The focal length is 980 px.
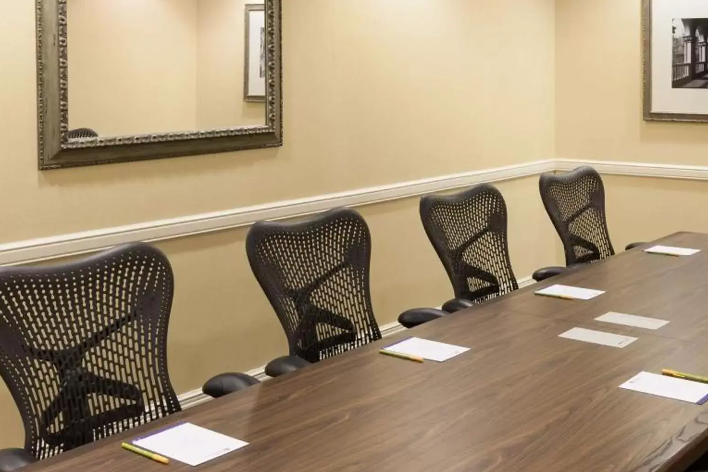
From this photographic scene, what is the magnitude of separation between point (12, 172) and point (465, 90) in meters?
2.69

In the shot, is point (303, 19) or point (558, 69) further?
point (558, 69)

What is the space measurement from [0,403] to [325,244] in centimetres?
132

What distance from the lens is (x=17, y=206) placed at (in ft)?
11.5

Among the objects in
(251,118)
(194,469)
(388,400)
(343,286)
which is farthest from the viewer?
(251,118)

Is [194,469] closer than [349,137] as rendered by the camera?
Yes

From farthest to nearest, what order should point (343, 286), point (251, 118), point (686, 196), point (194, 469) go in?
point (686, 196), point (251, 118), point (343, 286), point (194, 469)

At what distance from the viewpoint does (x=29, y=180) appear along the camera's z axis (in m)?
3.53

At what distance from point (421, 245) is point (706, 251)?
5.69 feet

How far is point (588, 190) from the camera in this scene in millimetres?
4302

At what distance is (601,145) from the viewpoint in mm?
5995

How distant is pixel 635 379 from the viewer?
7.38ft

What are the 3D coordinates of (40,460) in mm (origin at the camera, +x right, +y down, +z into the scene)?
(-627, 456, 2043)

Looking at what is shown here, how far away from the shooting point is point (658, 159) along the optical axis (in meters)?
5.73

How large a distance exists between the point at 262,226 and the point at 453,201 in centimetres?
95

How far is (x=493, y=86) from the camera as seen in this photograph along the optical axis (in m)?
5.65

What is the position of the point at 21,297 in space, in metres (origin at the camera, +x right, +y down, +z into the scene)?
(-0.75, 0.14, 2.34)

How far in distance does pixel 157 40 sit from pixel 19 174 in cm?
76

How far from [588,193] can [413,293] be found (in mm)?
1250

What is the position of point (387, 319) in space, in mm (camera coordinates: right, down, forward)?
(174, 438, 5085)

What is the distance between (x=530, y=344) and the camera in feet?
8.57

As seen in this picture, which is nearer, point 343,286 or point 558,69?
point 343,286

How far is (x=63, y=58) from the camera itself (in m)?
3.55
